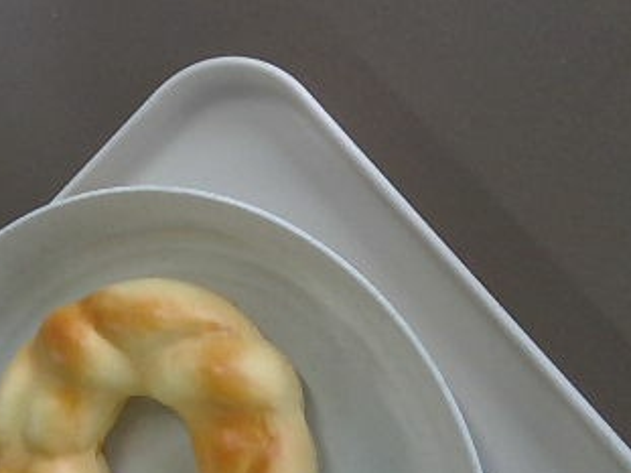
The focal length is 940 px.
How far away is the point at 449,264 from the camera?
0.869 feet

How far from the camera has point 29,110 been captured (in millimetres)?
318

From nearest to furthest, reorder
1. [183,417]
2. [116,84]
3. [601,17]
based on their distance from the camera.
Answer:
[601,17] < [183,417] < [116,84]

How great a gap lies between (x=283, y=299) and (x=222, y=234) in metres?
0.027

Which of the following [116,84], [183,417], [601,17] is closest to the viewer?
[601,17]

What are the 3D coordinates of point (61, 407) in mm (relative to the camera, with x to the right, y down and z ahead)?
(-78, 52, 289)

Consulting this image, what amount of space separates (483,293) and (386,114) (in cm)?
5.9

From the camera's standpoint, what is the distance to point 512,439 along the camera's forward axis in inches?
10.30

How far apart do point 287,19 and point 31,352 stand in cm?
13.1

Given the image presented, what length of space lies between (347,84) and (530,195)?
0.063 metres

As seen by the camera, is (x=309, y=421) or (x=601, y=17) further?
(x=309, y=421)

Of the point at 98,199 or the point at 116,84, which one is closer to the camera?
the point at 98,199

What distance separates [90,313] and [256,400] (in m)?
0.058

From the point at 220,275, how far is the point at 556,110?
109mm

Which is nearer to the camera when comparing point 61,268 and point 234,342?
point 234,342

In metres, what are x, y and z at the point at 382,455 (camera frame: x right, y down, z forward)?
(0.019, 0.062, 0.274)

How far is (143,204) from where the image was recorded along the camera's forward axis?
281mm

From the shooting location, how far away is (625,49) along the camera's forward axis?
25.7 cm

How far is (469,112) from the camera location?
270 millimetres

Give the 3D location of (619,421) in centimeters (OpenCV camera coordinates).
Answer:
(8.0, 4.8, 25.5)

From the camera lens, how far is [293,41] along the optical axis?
28.7cm

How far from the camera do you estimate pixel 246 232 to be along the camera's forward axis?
0.277 meters

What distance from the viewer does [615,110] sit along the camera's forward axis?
25.7 cm
